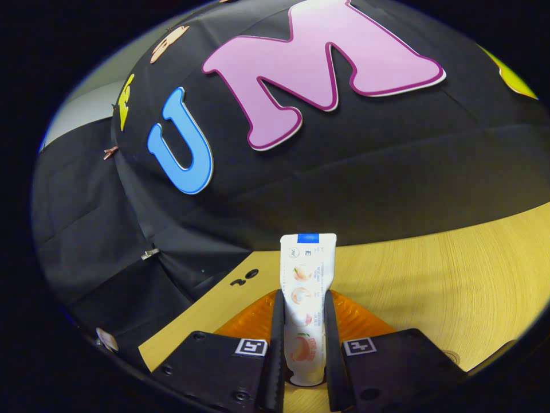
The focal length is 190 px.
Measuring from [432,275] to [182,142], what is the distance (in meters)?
0.656

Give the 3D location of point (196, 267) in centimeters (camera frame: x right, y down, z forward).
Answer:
(-42.2, 34.9, 85.8)

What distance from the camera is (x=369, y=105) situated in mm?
203

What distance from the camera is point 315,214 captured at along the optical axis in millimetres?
397

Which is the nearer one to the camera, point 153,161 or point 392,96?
point 392,96

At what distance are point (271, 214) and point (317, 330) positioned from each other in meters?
0.376

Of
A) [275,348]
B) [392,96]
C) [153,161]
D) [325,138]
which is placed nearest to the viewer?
[275,348]

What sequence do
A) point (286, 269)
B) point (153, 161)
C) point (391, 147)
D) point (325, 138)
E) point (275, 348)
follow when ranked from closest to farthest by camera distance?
1. point (275, 348)
2. point (286, 269)
3. point (391, 147)
4. point (325, 138)
5. point (153, 161)

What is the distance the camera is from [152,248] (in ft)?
2.792

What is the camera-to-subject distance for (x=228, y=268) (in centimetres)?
81.2

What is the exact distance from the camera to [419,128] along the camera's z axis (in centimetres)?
18.3

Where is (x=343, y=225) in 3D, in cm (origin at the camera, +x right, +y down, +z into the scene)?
(15.0, 4.8, 38.4)

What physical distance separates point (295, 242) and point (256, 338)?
78 millimetres

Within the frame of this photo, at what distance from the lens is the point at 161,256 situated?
0.868 meters

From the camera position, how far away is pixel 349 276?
1.118ft

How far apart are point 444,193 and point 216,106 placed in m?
0.477

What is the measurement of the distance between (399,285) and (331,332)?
0.259 meters

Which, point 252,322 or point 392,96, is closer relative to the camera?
point 252,322

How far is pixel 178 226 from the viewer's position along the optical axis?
0.825m

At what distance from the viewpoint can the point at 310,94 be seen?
23.4 cm

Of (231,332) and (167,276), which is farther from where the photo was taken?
(167,276)

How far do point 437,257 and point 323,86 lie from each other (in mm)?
384

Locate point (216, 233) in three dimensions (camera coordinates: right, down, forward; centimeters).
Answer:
(-23.5, 11.7, 70.1)
